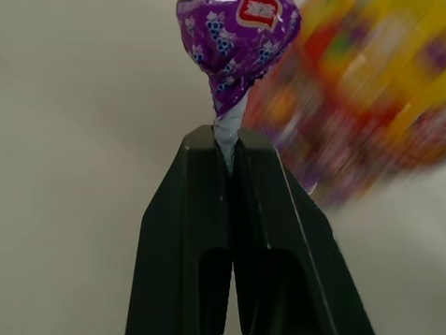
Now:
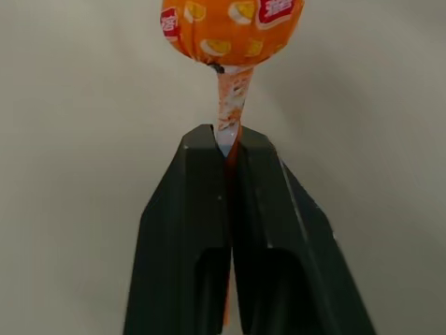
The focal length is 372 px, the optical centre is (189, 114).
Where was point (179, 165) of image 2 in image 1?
on the gripper
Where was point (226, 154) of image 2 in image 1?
on the gripper
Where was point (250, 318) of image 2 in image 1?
on the gripper
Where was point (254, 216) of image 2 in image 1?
on the gripper
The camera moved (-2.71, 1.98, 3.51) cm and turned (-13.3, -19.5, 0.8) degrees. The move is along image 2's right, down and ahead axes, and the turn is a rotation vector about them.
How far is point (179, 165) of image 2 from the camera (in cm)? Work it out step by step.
Same point in image 1: it moves with the camera, so can't triangulate
Estimated depth ≈ 7.5 cm
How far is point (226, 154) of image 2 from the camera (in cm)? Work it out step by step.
Same point in image 1: it moves with the camera, so can't triangulate
Estimated depth ≈ 8.1 cm
